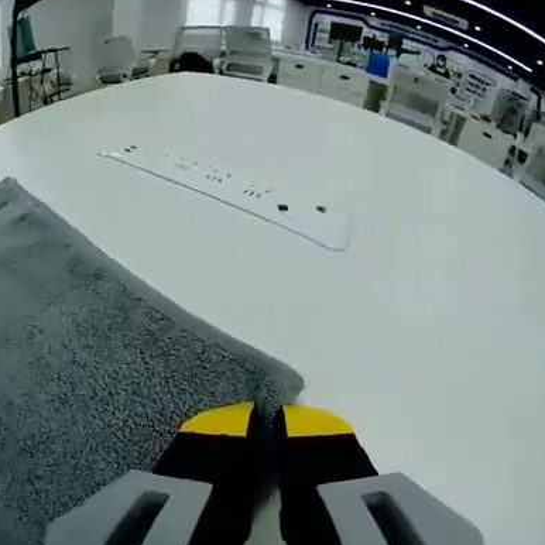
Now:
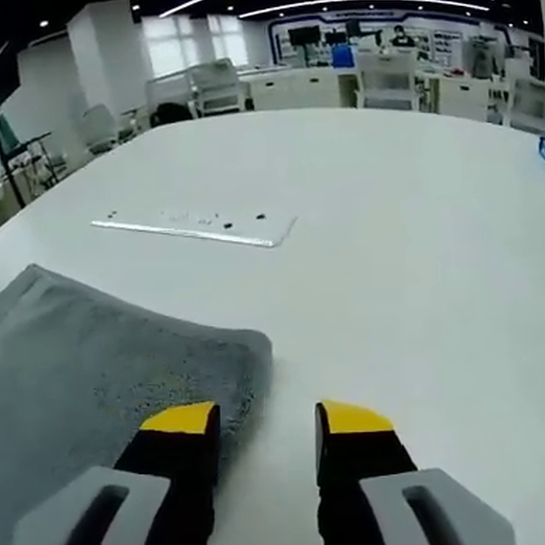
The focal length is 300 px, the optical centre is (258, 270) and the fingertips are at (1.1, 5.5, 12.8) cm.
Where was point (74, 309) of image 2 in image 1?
[48, 254]
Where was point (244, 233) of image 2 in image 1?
[297, 221]
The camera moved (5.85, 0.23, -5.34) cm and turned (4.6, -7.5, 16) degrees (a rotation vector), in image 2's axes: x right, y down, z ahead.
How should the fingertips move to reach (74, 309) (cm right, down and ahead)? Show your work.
Same point in image 1: (48, 254)
Lens distortion: too large to triangulate
Depth ≈ 23.4 cm
Right of the camera ≈ -16.8 cm
Down from the camera ≈ 3.6 cm
From the fingertips = (right, down, depth) − fingertips = (-16.8, 3.6, 23.4) − (1.1, 5.5, 12.8) = (-17.9, -1.9, 10.6) cm
Between the fingers? no
